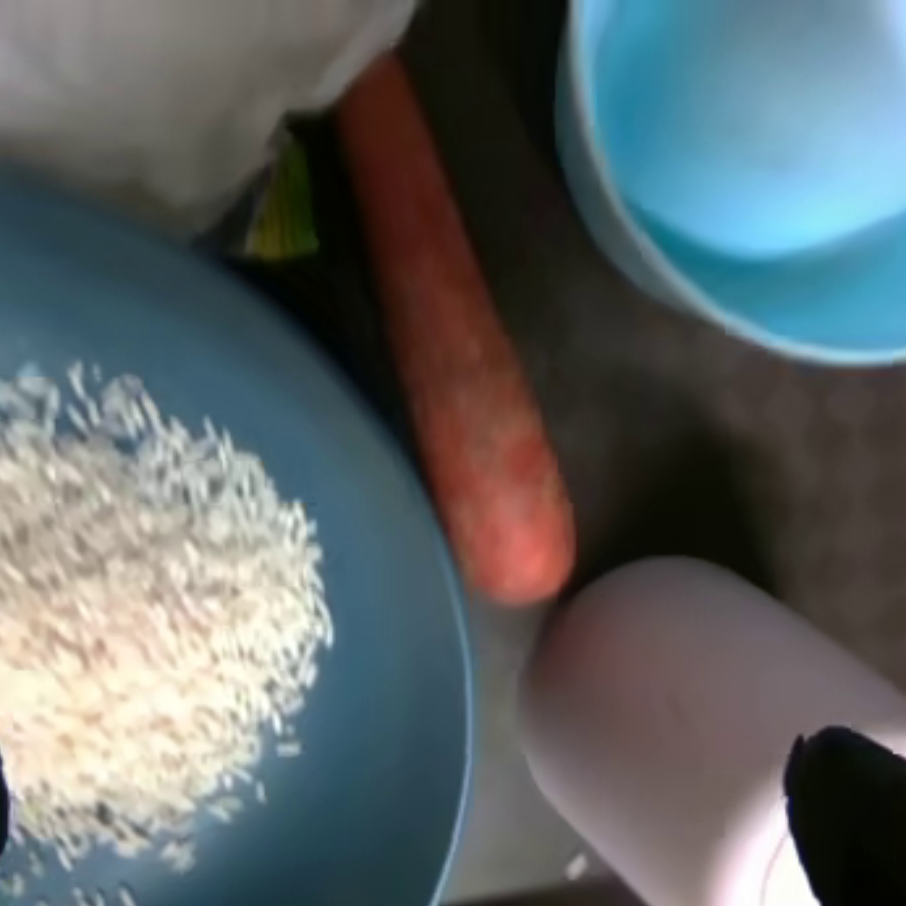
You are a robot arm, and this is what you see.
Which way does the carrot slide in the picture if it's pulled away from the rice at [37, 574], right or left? right
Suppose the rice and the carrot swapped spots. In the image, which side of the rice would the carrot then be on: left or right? left
